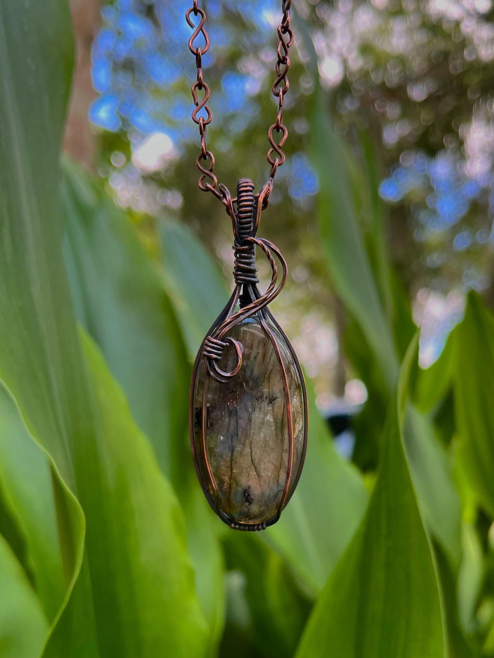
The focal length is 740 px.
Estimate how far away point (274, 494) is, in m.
0.13
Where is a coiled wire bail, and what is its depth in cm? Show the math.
Position in the image: (242, 245)
Edges: (245, 178), (245, 306)
Size in pixels = 306 - 178 = 128 px
Real size ≈ 2.2 cm
Depth = focal length × real size / size in pixels = 740 × 2.2 / 128 = 12.7 cm
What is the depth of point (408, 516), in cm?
12.7
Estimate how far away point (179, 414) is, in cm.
17.7
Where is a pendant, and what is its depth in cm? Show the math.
Position in the image: (248, 392)
Edges: (248, 181), (248, 529)
Size in pixels = 529 - 181 = 348 px
Real size ≈ 6.2 cm
Depth = focal length × real size / size in pixels = 740 × 6.2 / 348 = 13.2 cm
